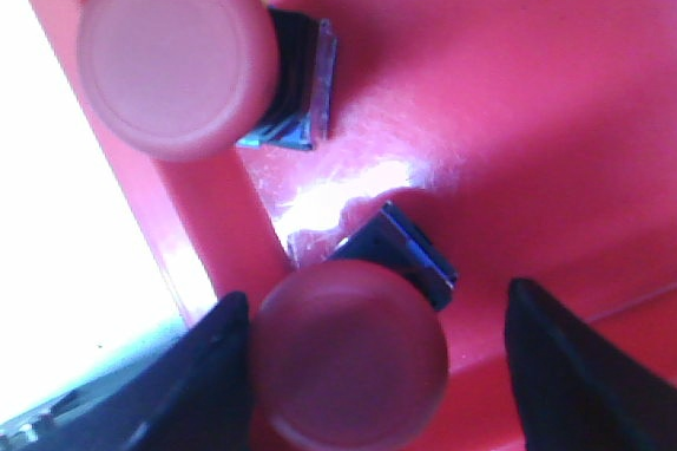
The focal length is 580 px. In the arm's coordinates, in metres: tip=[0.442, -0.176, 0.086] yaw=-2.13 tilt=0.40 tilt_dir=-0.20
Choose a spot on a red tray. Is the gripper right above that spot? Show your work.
Red tray: pixel (546, 76)
Spot straight below the gripper: (384, 332)
Offset right in the picture ≈ 0.041 m
Offset up in the picture ≈ 0.060 m
Picture right, in the arm's axes = (cos(yaw), sin(yaw)) = (cos(-2.13), sin(-2.13)) = (-0.531, -0.848)
Picture up, in the arm's axes = (-sin(yaw), cos(yaw)) = (0.848, -0.531)
Move = offset right × picture right + offset up × picture up = 0.041 × (-0.531, -0.848) + 0.060 × (0.848, -0.531) = (0.029, -0.067) m
Goal = tip + move = (0.442, -0.176) + (0.029, -0.067) = (0.471, -0.243) m
Distance to move = √(0.029² + (-0.067)²) = 0.073 m
Lined up (within 0.02 m)? 0.073 ≥ 0.02, so no
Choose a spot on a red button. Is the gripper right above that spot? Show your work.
Red button: pixel (179, 45)
Spot straight below the gripper: (384, 332)
Offset right in the picture ≈ -0.033 m
Offset up in the picture ≈ 0.056 m
Picture right, in the arm's axes = (cos(yaw), sin(yaw)) = (cos(-2.13), sin(-2.13)) = (-0.531, -0.848)
Picture up, in the arm's axes = (-sin(yaw), cos(yaw)) = (0.848, -0.531)
Move = offset right × picture right + offset up × picture up = -0.033 × (-0.531, -0.848) + 0.056 × (0.848, -0.531) = (0.065, -0.002) m
Goal = tip + move = (0.442, -0.176) + (0.065, -0.002) = (0.507, -0.178) m
Distance to move = √(0.065² + (-0.002)²) = 0.065 m
Lined up (within 0.02 m)? 0.065 ≥ 0.02, so no
